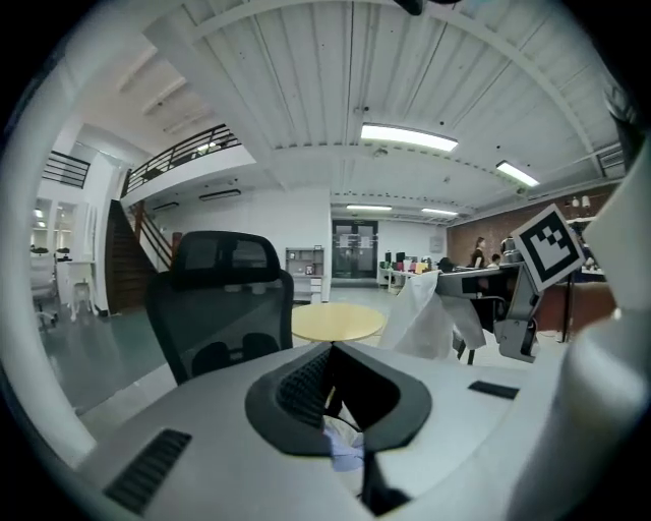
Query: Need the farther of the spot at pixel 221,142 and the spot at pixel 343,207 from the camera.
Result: The spot at pixel 343,207
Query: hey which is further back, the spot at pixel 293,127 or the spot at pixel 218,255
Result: The spot at pixel 293,127
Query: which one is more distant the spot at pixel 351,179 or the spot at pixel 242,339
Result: The spot at pixel 351,179
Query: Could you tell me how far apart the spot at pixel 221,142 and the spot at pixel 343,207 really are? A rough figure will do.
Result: About 12 feet
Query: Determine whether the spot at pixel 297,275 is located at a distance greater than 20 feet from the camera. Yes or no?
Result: No
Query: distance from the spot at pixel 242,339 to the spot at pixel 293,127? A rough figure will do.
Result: About 8 feet
